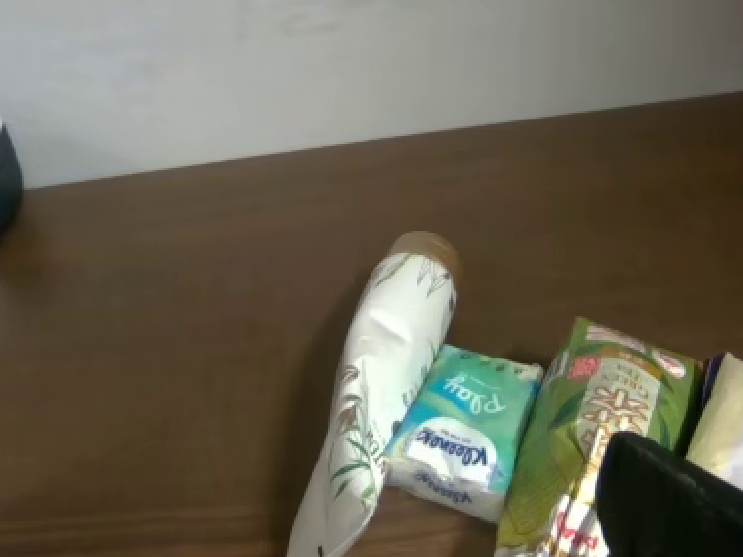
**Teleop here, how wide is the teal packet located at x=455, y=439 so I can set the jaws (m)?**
0.045 m

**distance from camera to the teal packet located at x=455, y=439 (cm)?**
26.7 cm

